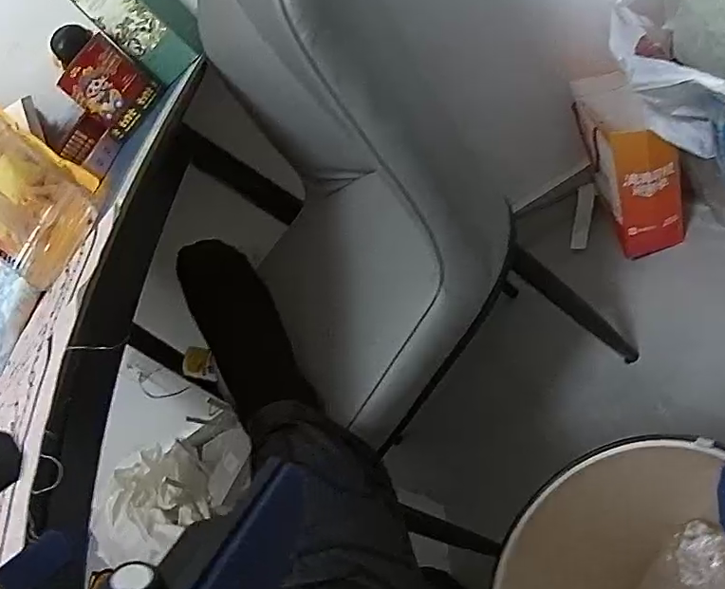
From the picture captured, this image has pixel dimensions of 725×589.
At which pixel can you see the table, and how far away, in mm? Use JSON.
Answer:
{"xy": [64, 313], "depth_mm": 436}

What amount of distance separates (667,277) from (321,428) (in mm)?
679

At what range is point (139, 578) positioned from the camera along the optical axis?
80 mm

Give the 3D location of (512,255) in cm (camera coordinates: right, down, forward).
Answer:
(17.4, -4.6, 66.3)

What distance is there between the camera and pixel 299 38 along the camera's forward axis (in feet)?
1.456

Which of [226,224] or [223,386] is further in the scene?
[226,224]

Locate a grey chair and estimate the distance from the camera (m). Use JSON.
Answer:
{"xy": [339, 104], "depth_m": 0.483}

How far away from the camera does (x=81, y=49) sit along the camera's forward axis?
0.731 metres

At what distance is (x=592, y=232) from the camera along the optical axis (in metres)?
1.055

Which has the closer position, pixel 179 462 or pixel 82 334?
pixel 82 334

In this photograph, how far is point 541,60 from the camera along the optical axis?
900 mm

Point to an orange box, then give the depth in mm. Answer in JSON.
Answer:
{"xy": [642, 190], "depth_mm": 831}

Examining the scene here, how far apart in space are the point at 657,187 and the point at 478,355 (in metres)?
0.450

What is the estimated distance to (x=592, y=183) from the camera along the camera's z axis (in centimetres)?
105.6

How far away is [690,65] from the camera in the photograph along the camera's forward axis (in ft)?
1.954

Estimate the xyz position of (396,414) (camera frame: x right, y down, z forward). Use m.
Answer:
(0.033, 0.125, 0.602)

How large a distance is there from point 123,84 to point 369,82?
48.8 cm

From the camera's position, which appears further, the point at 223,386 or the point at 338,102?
the point at 223,386

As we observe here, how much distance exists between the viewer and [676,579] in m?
0.484

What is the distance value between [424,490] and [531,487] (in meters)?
0.208
